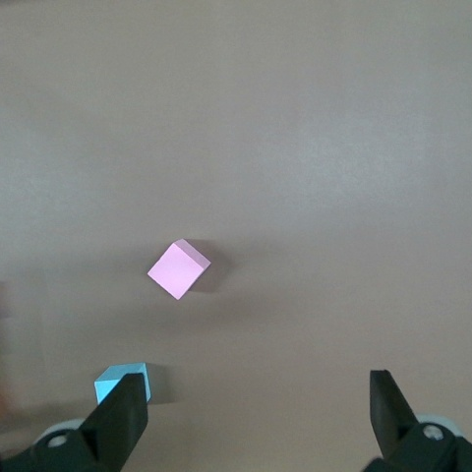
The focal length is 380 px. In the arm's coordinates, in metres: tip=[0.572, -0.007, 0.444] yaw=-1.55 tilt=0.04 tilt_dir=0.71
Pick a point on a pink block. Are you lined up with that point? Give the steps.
Pink block: at (180, 265)
Spot straight below the gripper: (281, 250)
Gap right in the picture ≈ -0.144 m
Gap up in the picture ≈ -0.013 m
Picture right, in the arm's axes = (cos(yaw), sin(yaw)) = (cos(-1.55), sin(-1.55)) = (0.021, -1.000)
Picture up, in the arm's axes = (-sin(yaw), cos(yaw)) = (1.000, 0.021)
Move = gap right × picture right + gap up × picture up = -0.144 × (0.021, -1.000) + (-0.013) × (1.000, 0.021) = (-0.016, 0.144) m
Target = tip + move = (0.572, -0.007) + (-0.016, 0.144) = (0.556, 0.137) m
Distance to move = √((-0.016)² + 0.144²) = 0.145 m
Lined up (within 0.02 m)? 0.145 ≥ 0.02, so no
